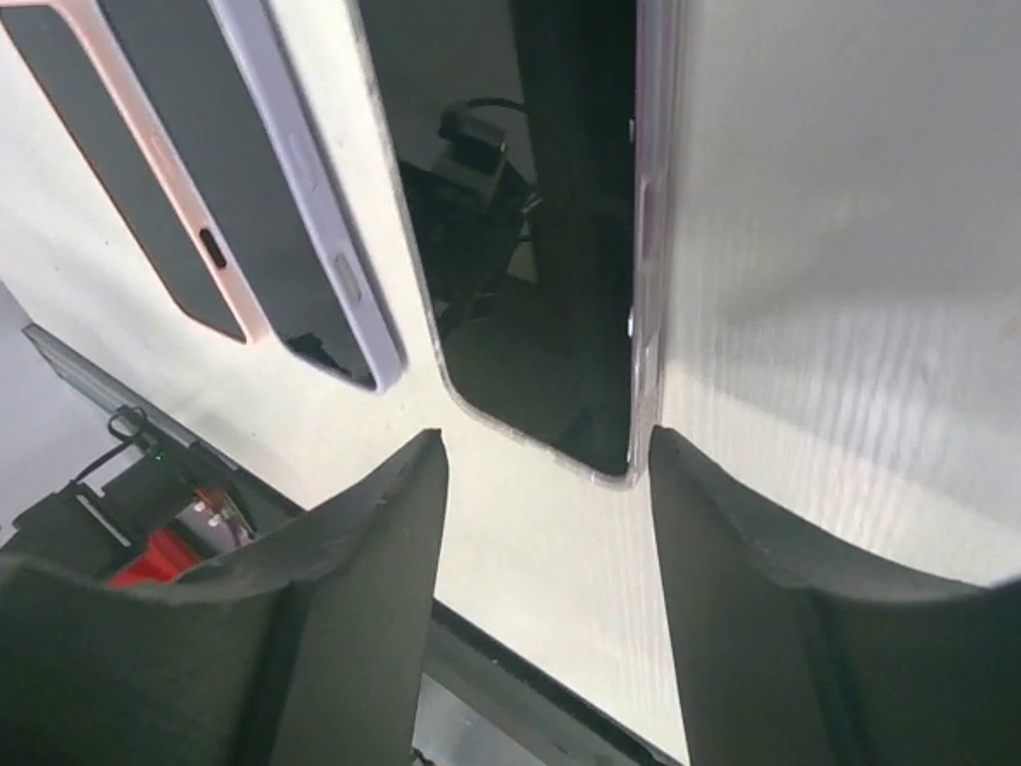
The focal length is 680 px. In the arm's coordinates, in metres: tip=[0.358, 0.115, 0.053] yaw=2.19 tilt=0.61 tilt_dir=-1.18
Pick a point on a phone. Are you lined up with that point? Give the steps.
Phone: at (52, 23)
Going straight down, the gripper lands at: (618, 361)
Error right in the image ≈ -0.227 m
Error up in the image ≈ 0.044 m
Image right, in the arm's axes = (cos(yaw), sin(yaw)) = (cos(2.19), sin(2.19)) = (-0.580, 0.814)
Image up, in the arm's axes = (-sin(yaw), cos(yaw)) = (-0.814, -0.580)
Move = error right × image right + error up × image up = -0.227 × (-0.580, 0.814) + 0.044 × (-0.814, -0.580) = (0.096, -0.210) m
Goal = tip + move = (0.358, 0.115) + (0.096, -0.210) = (0.454, -0.095) m
Length of the move = √(0.096² + (-0.210)²) = 0.231 m
Lined up (within 0.02 m)? 0.231 ≥ 0.02, so no
